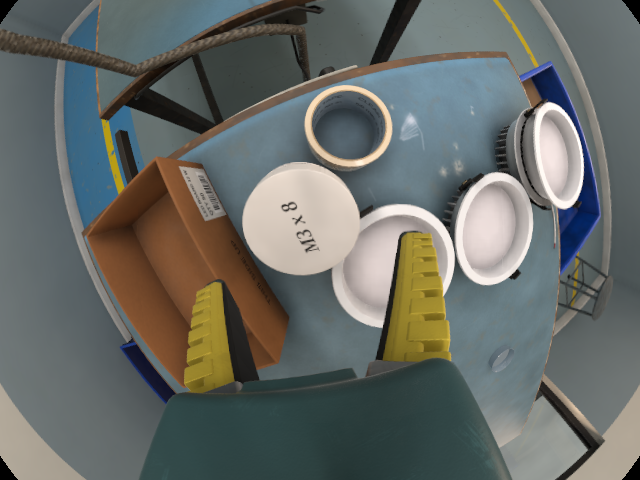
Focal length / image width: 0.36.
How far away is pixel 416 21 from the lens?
805mm

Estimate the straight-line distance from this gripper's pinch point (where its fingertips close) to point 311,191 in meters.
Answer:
0.059

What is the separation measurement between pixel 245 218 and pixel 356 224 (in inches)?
3.25

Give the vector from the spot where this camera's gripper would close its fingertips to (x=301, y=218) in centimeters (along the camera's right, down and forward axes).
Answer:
(-0.9, -3.8, 2.9)

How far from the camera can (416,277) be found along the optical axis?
0.282 ft

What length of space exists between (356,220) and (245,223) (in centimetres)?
8.3

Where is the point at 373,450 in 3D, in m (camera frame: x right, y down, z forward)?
(0.009, 0.036, 0.028)

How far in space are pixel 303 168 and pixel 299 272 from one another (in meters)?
0.086

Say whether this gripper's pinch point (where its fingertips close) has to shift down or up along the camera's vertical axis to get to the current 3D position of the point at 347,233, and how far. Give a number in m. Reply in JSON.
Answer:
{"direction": "up", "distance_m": 0.028}

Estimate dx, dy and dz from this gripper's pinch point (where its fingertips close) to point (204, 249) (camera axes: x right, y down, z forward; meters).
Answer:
(-0.106, -0.014, 0.065)

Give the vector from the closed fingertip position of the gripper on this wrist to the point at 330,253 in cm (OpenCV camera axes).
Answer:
(1.3, -1.2, 4.6)

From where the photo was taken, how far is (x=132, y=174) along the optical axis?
36.8 cm

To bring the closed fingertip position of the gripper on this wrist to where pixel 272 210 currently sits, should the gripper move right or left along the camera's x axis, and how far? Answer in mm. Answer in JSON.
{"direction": "left", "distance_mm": 30}

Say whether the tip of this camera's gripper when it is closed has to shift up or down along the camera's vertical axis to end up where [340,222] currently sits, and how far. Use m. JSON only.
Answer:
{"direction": "up", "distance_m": 0.036}

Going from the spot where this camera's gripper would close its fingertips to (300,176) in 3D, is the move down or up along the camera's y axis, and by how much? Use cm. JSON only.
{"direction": "up", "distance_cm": 6.5}

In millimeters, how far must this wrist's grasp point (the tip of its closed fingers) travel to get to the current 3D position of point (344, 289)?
116

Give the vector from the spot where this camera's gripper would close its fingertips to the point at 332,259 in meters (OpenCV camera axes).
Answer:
(0.014, -0.007, 0.049)

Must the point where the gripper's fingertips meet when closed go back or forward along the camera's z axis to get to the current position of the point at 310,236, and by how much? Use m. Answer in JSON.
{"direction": "forward", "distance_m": 0.037}

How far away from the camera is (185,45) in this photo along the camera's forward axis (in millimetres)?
215

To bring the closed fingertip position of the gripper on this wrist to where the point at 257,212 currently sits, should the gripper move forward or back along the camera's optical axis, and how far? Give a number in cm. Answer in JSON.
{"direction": "forward", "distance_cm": 2.5}
